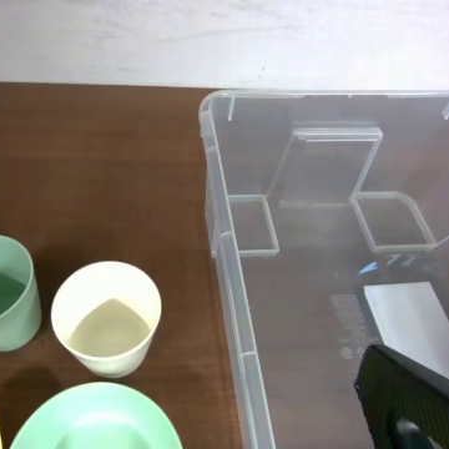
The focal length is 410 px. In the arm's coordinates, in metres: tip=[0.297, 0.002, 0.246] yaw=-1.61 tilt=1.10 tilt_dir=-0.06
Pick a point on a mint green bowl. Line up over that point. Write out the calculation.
Mint green bowl: pixel (100, 415)
Going straight down, the gripper lands: below the image
Error right in the image ≈ -0.044 m
Error up in the image ≈ 0.040 m
Image right, in the arm's axes = (cos(yaw), sin(yaw)) = (cos(-1.61), sin(-1.61)) = (-0.039, -0.999)
Image up, in the arm's axes = (-sin(yaw), cos(yaw)) = (0.999, -0.039)
Move = error right × image right + error up × image up = -0.044 × (-0.039, -0.999) + 0.040 × (0.999, -0.039) = (0.042, 0.042) m
New position = tip + move = (0.297, 0.002) + (0.042, 0.042) = (0.339, 0.044) m
Distance to move = √(0.042² + 0.042²) = 0.059 m
Already lined up (within 0.02 m)? 0.059 ≥ 0.02, so no
